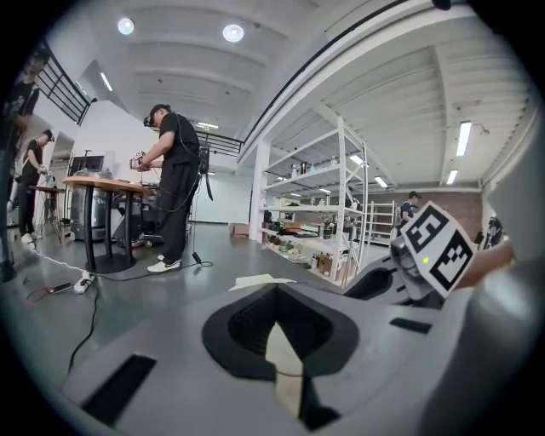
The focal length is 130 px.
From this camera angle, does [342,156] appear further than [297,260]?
No

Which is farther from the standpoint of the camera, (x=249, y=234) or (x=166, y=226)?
(x=249, y=234)

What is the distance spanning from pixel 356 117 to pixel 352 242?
2.487 m

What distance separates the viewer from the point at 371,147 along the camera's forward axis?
265.6 centimetres

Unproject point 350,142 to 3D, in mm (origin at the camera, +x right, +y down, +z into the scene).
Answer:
(944, -951, 1313)

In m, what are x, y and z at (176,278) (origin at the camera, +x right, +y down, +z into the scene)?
(-0.827, 0.508, 0.878)

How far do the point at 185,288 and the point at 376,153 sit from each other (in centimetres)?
481.9

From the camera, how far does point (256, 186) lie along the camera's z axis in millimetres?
2808

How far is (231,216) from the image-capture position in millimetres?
5795

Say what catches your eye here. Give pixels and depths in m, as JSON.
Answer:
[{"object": "bin", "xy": [256, 280], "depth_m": 0.338}]

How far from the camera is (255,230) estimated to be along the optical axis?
2.784 metres

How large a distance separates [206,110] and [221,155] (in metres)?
3.089

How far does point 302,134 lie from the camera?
106.25 inches

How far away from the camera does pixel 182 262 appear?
3.938 ft

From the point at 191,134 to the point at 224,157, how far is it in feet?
13.842

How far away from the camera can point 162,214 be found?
2.910 feet

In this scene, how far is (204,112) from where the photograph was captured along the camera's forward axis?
4869mm

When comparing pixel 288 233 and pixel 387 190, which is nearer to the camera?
pixel 288 233
